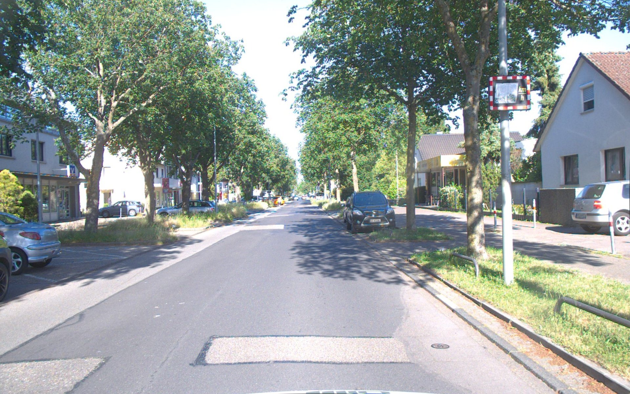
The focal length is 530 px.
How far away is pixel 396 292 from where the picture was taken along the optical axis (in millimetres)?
8469

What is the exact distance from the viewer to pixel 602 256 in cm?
1076

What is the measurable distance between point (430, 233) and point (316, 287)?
30.4ft

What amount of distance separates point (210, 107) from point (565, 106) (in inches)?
691

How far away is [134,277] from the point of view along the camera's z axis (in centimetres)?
1064

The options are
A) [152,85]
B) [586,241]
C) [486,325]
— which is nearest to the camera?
[486,325]

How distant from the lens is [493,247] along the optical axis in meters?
12.9

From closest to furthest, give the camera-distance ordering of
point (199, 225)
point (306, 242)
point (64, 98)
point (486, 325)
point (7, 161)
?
1. point (486, 325)
2. point (306, 242)
3. point (64, 98)
4. point (199, 225)
5. point (7, 161)

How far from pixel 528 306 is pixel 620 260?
4.70 metres

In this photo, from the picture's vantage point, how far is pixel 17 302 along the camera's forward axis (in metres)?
8.65

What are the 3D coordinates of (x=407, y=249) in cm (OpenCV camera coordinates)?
(237, 144, 1436)

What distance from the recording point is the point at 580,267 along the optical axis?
9525 mm

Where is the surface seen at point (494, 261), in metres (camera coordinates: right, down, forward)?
(3.33, 1.23, 10.13)

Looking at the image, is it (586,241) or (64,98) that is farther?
(64,98)

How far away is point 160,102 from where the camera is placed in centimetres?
2227

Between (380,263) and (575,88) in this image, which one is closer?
(380,263)

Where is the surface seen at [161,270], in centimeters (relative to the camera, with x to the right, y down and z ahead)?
(-346, 160, 1158)

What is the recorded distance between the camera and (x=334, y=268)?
36.6 ft

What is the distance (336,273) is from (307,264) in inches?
59.4

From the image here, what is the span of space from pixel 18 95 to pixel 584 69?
909 inches

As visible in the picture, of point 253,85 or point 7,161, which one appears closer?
point 7,161

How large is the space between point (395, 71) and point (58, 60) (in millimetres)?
12223

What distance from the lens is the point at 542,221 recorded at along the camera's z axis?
20037 millimetres
